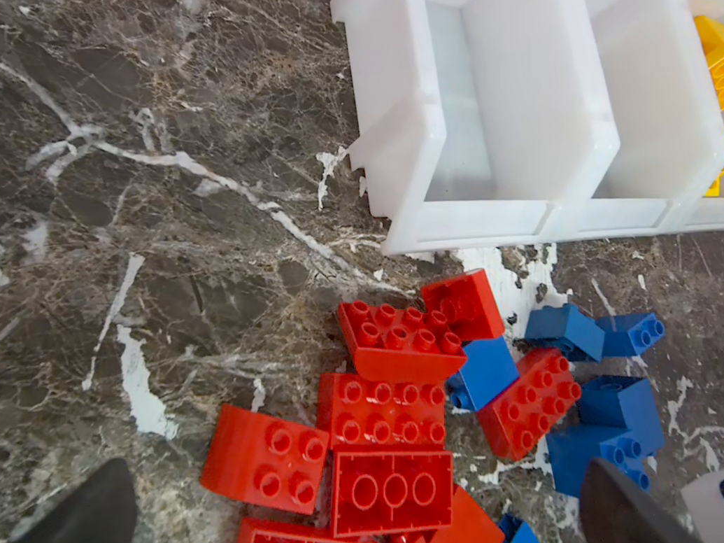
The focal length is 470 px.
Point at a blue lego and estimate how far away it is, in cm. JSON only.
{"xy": [489, 373], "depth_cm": 26.5}
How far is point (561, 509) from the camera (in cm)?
28.6
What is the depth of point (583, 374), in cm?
32.0
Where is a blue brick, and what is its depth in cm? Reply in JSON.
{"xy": [559, 327], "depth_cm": 28.6}
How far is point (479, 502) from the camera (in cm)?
26.2
